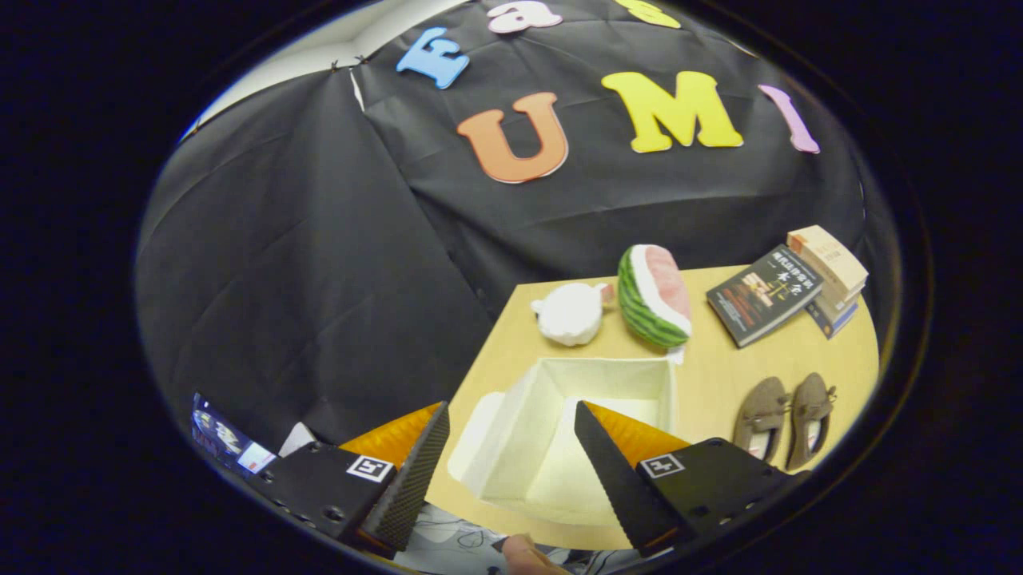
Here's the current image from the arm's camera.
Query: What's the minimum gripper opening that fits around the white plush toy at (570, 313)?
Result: about 15 centimeters
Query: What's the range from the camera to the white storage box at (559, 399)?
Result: about 41 centimeters
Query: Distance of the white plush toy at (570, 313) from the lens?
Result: about 53 centimeters
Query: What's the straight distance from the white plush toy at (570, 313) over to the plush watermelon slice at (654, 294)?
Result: about 18 centimeters
